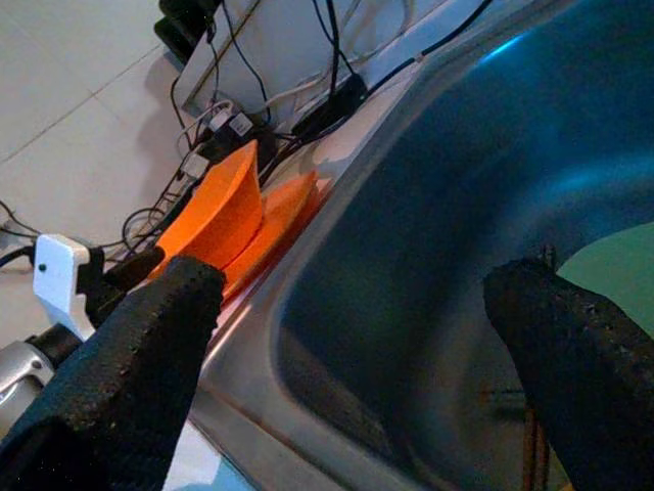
measured depth of the surface at (302, 345) - 0.278 m.
distance the surface at (302, 345) to the surface at (319, 412) - 0.083 m.
the surface at (360, 453) camera distance - 0.149 m.
distance from the surface at (596, 304) to the surface at (212, 115) - 0.855 m.
camera-to-surface at (578, 307) distance - 0.073 m.
the surface at (319, 412) camera range - 0.197 m.
the surface at (596, 304) depth - 0.073 m.
